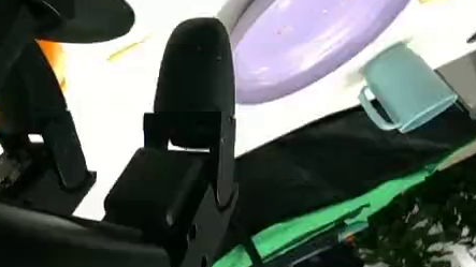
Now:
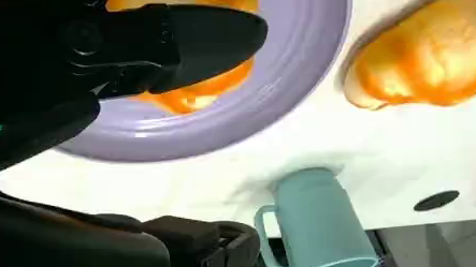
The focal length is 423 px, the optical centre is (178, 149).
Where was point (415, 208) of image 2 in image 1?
[469, 42]
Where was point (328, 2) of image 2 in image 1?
out of view
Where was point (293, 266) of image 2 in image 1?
[398, 121]
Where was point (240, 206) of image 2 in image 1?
[339, 92]
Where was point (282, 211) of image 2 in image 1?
[376, 86]
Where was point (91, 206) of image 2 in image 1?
[244, 130]
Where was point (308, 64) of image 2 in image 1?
out of view
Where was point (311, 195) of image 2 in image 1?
[395, 68]
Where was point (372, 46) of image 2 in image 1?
out of view
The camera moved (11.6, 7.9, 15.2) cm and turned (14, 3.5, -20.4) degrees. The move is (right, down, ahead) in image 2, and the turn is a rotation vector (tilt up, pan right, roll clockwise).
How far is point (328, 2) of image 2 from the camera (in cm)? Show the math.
Match in image 1: out of view, so can't triangulate
Estimated depth ≈ 21.7 cm
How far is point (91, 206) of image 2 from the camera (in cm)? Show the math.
Match in image 1: (244, 130)
Lens distortion: small
Without the rotation = (244, 130) rotated by (-14, -3.5, 20.4) degrees = (203, 252)
Parallax in x = 203 - 91 = 112 px
Pixels from centre = 203 - 178 = 25 px
Depth = (focal length * move right - pixels from centre * move ahead) / parallax = (423 * 11.6 - 25 * 15.2) / 112 = (4906.8 - 380) / 112 = 4526.8 / 112 = 40.4 cm
